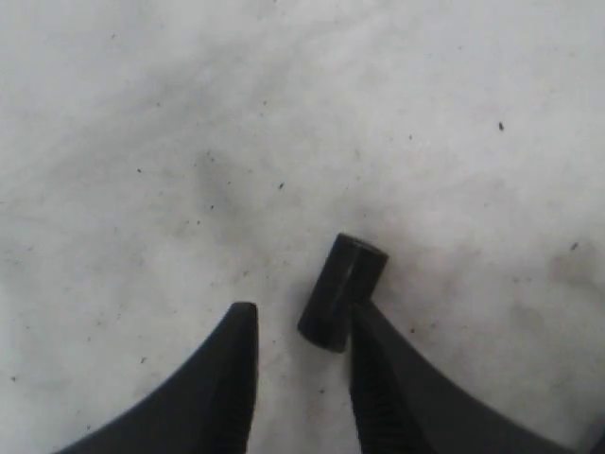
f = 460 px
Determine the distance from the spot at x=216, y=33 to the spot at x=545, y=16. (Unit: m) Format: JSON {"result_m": 0.110}
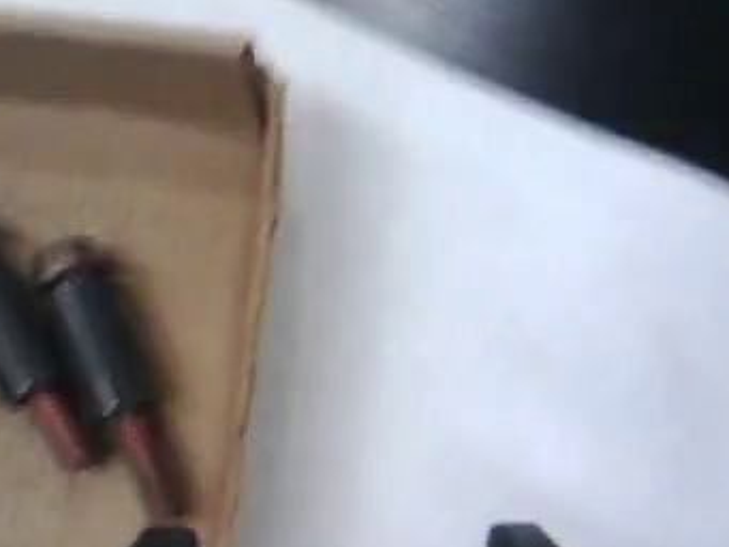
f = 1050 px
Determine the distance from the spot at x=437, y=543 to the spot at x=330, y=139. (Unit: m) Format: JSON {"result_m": 0.111}
